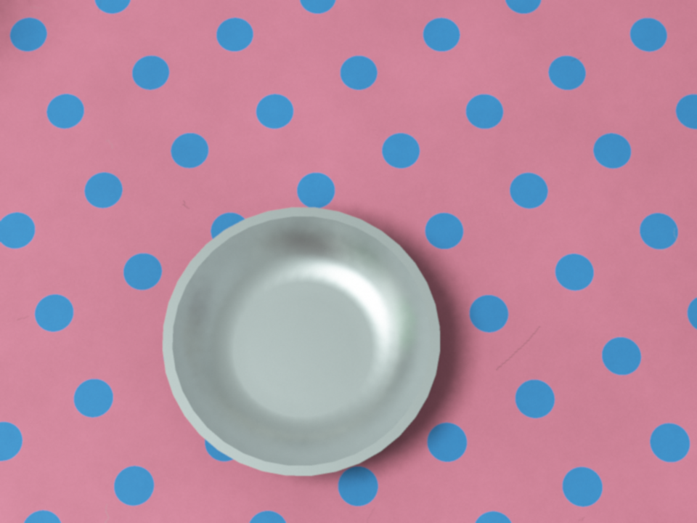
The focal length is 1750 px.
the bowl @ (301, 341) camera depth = 54.1 centimeters
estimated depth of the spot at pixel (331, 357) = 53.9 centimeters
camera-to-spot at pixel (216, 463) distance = 53.3 centimeters
